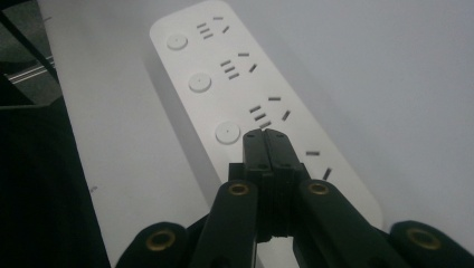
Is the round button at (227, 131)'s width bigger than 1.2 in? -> Nope
